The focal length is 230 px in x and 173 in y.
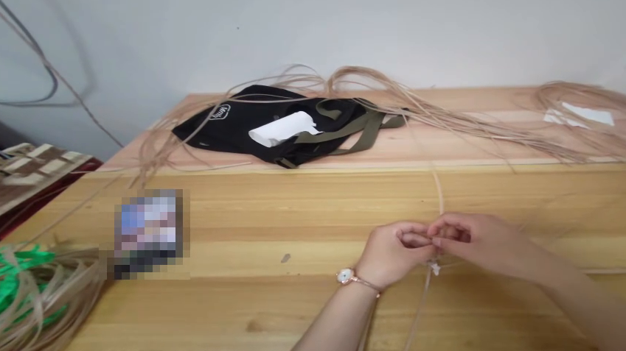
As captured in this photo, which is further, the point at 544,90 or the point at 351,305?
the point at 544,90

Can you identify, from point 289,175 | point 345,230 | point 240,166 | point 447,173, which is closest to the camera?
point 345,230

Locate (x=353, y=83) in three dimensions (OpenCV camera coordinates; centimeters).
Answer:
(11.0, -34.0, 63.4)

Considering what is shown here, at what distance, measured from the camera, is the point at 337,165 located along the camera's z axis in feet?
1.439

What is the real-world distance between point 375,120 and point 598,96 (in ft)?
1.867

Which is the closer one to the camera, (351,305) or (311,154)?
(351,305)

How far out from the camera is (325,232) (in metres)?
0.334

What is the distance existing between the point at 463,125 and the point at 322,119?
31.2 centimetres

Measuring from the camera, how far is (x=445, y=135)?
43.3 cm

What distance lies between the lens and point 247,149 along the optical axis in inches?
20.32

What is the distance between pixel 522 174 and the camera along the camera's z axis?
0.334 m

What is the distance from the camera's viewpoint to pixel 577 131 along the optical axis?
1.206 ft

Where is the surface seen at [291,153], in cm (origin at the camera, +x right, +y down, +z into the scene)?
(-3.6, -5.3, 43.9)

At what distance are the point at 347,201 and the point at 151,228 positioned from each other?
0.908ft

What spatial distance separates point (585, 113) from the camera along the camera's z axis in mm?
392

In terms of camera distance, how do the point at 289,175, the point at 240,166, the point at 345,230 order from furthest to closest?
1. the point at 240,166
2. the point at 289,175
3. the point at 345,230

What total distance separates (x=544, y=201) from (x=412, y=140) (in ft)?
0.866

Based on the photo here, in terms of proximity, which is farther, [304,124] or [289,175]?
[304,124]

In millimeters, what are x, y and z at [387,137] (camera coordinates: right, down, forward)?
(156, -106, 468)

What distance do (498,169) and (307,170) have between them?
1.140 feet

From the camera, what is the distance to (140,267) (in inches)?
15.86

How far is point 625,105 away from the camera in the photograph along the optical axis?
1.258ft

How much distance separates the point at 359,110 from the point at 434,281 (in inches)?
18.40
